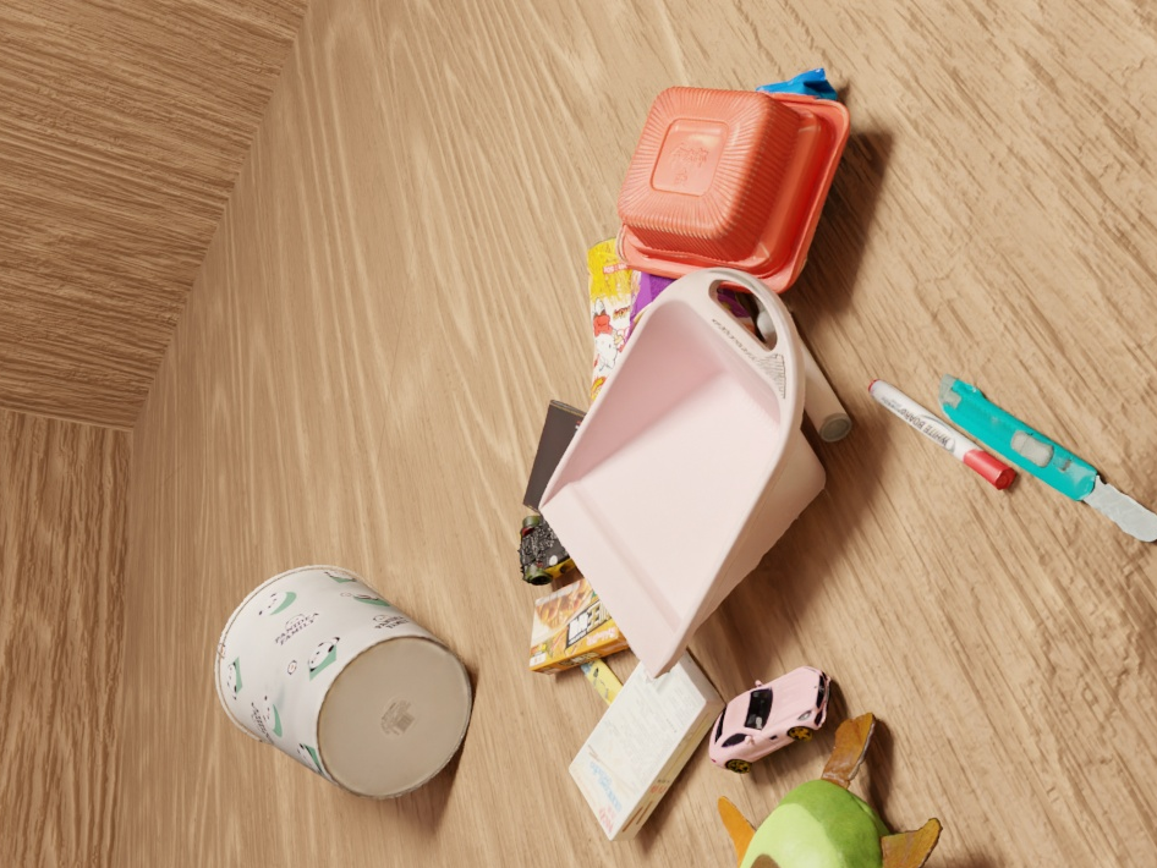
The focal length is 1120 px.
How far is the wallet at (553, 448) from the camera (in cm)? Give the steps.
Endpoints: (569, 405), (523, 505)
True size ≈ 11.7 cm
Size in pixels = sqrt((569 - 523)^2 + (505 - 405)^2) = 110 px
Depth = focal length * true size / size in pixels = 1120 * 11.7 / 110 = 119.1 cm
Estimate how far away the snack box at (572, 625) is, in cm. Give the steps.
Endpoints: (529, 668), (623, 634)
True size ≈ 9.6 cm
Size in pixels = sqrt((623 - 529)^2 + (668 - 634)^2) = 100 px
Depth = focal length * true size / size in pixels = 1120 * 9.6 / 100 = 107.5 cm
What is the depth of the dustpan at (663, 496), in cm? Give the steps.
Endpoints: (795, 326), (582, 575)
True size ≈ 25.6 cm
Size in pixels = sqrt((795 - 582)^2 + (575 - 326)^2) = 328 px
Depth = focal length * true size / size in pixels = 1120 * 25.6 / 328 = 87.4 cm
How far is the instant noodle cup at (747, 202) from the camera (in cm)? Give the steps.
Endpoints: (621, 187), (830, 186)
True size ≈ 16.7 cm
Size in pixels = sqrt((830 - 621)^2 + (187 - 186)^2) = 209 px
Depth = focal length * true size / size in pixels = 1120 * 16.7 / 209 = 89.5 cm
